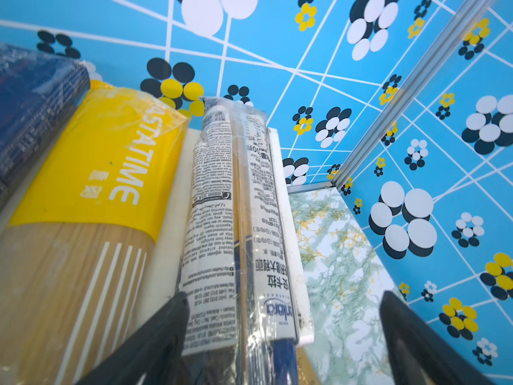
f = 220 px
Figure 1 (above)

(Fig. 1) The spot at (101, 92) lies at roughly 0.211 meters from the camera.
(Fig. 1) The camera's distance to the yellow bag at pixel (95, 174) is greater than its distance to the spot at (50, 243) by 0.029 meters.
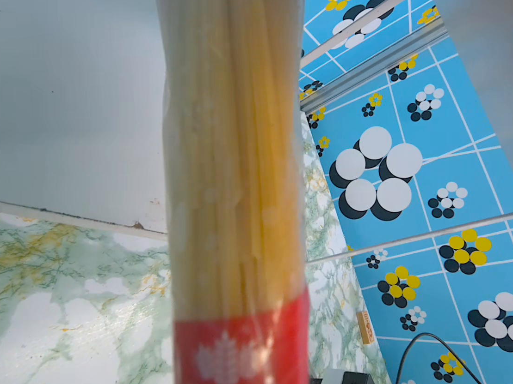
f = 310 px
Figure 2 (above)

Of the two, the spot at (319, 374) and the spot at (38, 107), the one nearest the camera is the spot at (319, 374).
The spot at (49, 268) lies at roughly 0.265 meters from the camera.
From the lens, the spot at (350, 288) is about 0.729 meters away.
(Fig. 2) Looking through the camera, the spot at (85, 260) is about 0.290 meters away.
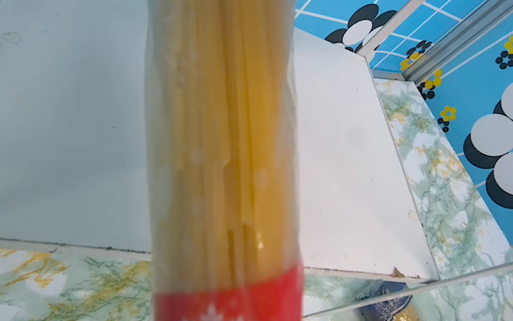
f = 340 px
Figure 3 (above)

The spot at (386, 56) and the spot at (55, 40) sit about 0.682 meters from each other.
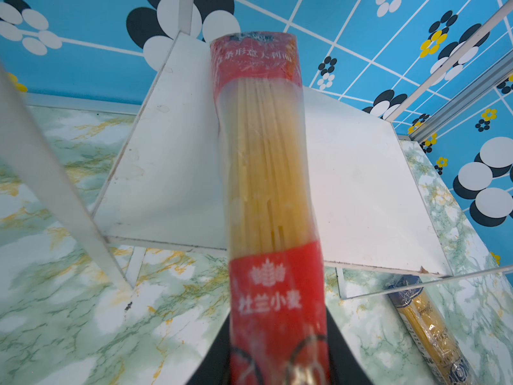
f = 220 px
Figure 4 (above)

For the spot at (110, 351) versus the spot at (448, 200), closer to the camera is the spot at (110, 351).
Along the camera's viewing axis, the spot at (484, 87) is 0.507 meters out.
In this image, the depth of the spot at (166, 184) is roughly 0.140 meters.
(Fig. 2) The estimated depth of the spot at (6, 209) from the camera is 0.122 meters.
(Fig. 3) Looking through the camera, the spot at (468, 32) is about 0.709 meters away.
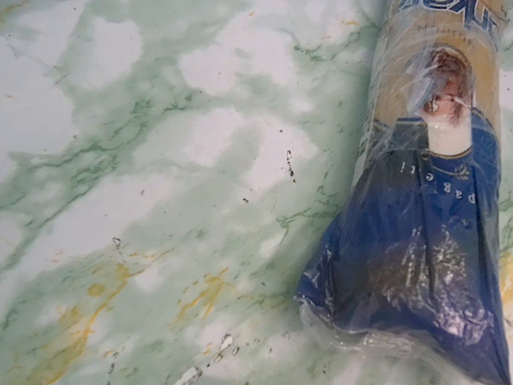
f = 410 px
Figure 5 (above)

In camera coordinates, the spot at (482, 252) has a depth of 0.130 meters.
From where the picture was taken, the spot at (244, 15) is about 0.211 meters away.
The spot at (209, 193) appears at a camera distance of 0.170 meters.
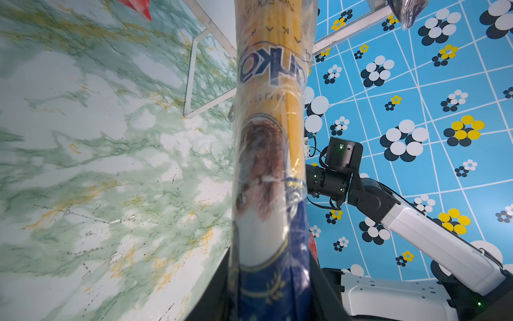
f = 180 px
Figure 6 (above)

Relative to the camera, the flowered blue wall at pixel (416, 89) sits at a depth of 0.637 meters.
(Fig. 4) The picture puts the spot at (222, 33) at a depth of 0.312 meters.
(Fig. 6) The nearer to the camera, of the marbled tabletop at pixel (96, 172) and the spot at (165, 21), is the marbled tabletop at pixel (96, 172).
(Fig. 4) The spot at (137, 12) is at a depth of 0.275 meters.
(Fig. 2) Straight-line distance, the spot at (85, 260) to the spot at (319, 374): 0.277 meters.
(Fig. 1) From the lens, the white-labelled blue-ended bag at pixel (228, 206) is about 0.158 meters away.
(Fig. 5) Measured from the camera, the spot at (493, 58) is 0.181 meters away.
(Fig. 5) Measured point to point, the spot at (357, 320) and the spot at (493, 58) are 0.135 meters apart.
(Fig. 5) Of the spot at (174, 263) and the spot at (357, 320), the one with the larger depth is the spot at (174, 263).
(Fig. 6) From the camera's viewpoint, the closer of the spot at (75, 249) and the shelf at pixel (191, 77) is the spot at (75, 249).
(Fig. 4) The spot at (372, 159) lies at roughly 0.229 meters from the camera.
